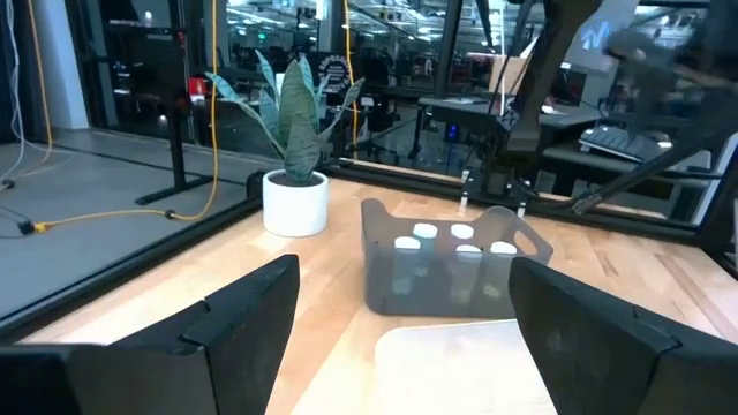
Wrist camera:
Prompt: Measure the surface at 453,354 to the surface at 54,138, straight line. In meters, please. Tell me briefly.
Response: The 3D distance between the surface at 453,354 and the surface at 54,138 comes to 4.543 m.

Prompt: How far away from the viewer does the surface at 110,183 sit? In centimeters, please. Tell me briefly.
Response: The surface at 110,183 lies at roughly 272.6 cm from the camera.

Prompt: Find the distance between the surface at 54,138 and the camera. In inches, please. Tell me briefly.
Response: The surface at 54,138 is at a depth of 139.3 in.

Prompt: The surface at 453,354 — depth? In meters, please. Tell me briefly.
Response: The camera is separated from the surface at 453,354 by 0.341 m.

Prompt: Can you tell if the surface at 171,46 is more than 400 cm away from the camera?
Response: No.

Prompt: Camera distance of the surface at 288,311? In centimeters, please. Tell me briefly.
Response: The surface at 288,311 has a depth from the camera of 9.7 cm.

